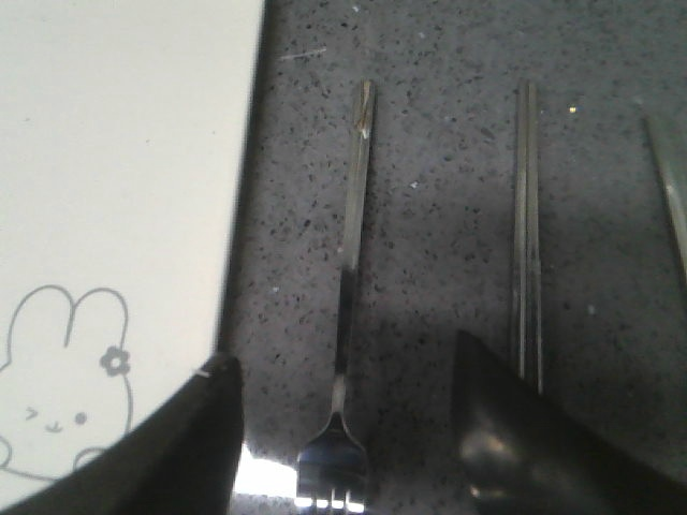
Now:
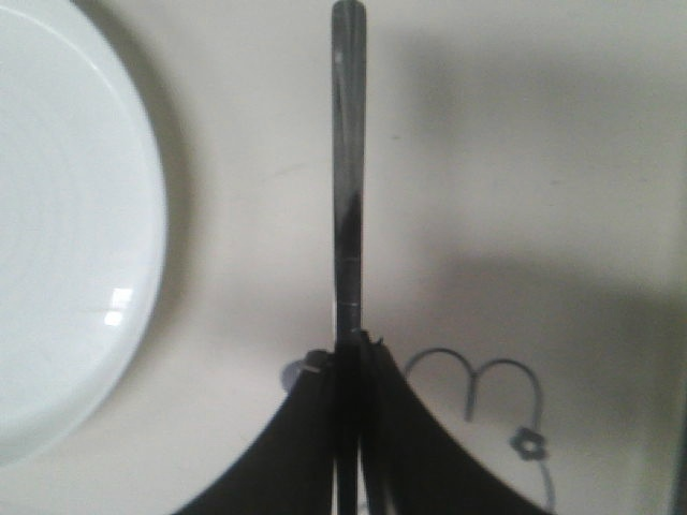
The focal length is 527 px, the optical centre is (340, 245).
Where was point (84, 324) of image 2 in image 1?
out of view
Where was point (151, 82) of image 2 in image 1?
out of view
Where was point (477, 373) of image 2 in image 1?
[78, 303]
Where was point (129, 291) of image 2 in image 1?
out of view
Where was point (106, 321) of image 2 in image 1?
out of view
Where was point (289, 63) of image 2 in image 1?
out of view
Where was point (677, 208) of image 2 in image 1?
[231, 151]
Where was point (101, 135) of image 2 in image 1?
out of view
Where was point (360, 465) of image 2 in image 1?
on the gripper
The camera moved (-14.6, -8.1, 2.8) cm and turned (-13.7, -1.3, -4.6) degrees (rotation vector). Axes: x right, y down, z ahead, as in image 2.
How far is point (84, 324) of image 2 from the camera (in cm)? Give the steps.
In image 1: out of view, so can't triangulate
Depth ≈ 19.0 cm
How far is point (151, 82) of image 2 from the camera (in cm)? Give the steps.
In image 1: out of view, so can't triangulate
Depth ≈ 19.3 cm
